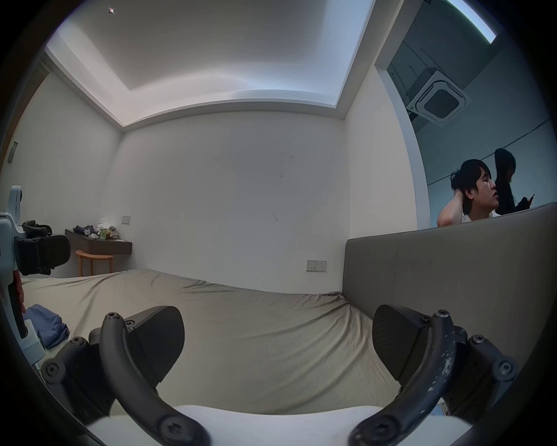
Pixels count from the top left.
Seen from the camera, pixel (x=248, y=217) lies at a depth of 1.47 m.
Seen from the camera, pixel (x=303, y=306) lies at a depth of 1.05 m.
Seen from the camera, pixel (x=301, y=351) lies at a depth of 0.53 m.
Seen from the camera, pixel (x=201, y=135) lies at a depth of 1.60 m.
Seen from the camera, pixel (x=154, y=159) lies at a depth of 1.57 m.
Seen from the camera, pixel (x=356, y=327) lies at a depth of 0.70 m.
